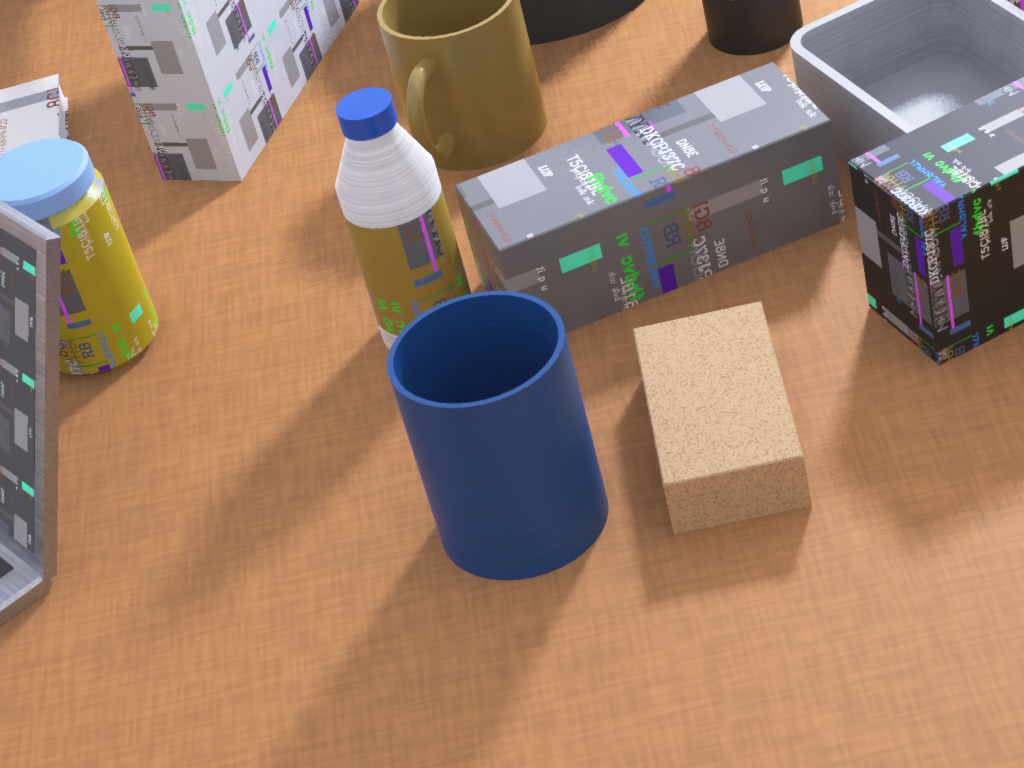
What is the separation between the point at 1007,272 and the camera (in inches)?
44.97

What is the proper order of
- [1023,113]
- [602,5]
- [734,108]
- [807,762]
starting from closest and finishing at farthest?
[807,762] → [1023,113] → [734,108] → [602,5]

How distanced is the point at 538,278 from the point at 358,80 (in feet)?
1.100

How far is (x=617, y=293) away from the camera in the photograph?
1238 millimetres

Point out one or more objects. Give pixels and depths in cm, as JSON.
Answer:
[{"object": "bottle", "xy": [395, 214], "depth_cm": 119.1}, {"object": "box", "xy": [720, 418], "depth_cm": 110.9}]

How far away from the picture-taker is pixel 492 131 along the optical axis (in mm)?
1369

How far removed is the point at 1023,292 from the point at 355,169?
348 mm

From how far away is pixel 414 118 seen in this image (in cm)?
132.4

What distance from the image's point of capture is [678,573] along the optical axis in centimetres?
108.1

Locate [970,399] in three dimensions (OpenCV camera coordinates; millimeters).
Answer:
(228, 8, 1132)

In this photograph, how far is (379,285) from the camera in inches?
48.27

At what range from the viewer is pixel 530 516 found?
3.531 ft

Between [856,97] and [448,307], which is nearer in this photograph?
[448,307]

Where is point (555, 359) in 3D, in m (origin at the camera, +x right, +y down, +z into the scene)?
(0.020, -0.011, 1.045)

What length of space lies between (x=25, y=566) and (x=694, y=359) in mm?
358

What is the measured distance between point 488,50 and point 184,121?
8.06 inches

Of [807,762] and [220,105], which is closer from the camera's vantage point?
[807,762]

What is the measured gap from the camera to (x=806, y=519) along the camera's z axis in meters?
1.091
